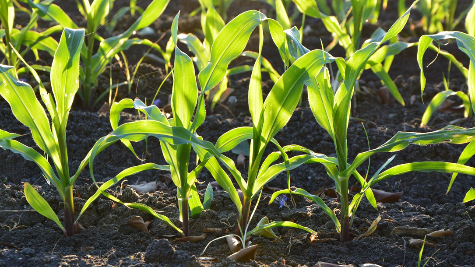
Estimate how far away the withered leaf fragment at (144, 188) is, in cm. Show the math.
Endpoints: (129, 186), (156, 182)
Physical size ≈ 5.0 cm
Size in the image = √((156 − 129)² + (186 − 182)²) = 27 px
Focal length ≈ 1600 px
Distance = focal length × physical size / size in the image = 1600 × 5.0 / 27 = 296.3 cm
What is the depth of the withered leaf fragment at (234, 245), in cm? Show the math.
Endpoints: (230, 235), (236, 252)
Physical size ≈ 3.0 cm
Size in the image = √((236 − 230)² + (252 − 235)²) = 18 px
Distance = focal length × physical size / size in the image = 1600 × 3.0 / 18 = 266.7 cm
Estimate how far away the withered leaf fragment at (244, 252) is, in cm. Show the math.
Endpoints: (226, 258), (257, 249)
Physical size ≈ 5.1 cm
Size in the image = √((257 − 226)² + (258 − 249)²) = 32 px
Distance = focal length × physical size / size in the image = 1600 × 5.1 / 32 = 255.0 cm
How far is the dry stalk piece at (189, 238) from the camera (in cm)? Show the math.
Endpoints: (173, 241), (205, 236)
Physical size ≈ 5.4 cm
Size in the image = √((205 − 173)² + (241 − 236)²) = 32 px
Distance = focal length × physical size / size in the image = 1600 × 5.4 / 32 = 270.0 cm
